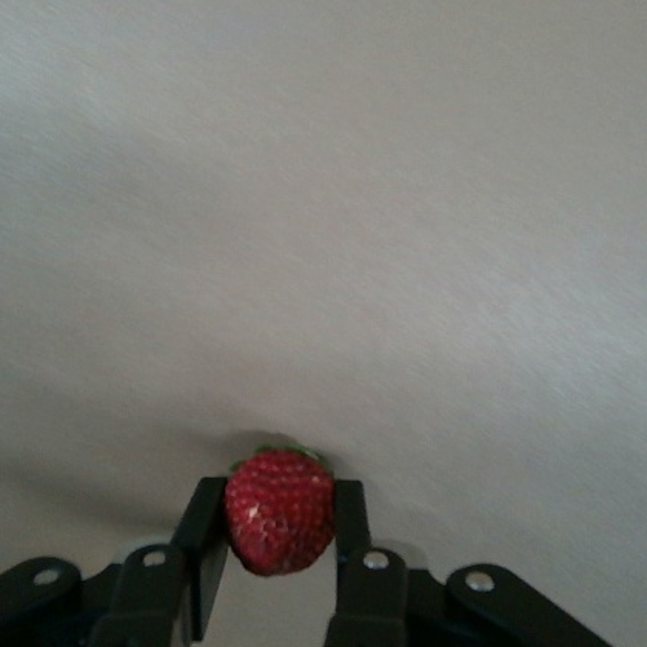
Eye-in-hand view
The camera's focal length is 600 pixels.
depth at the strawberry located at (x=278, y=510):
5.5 in.
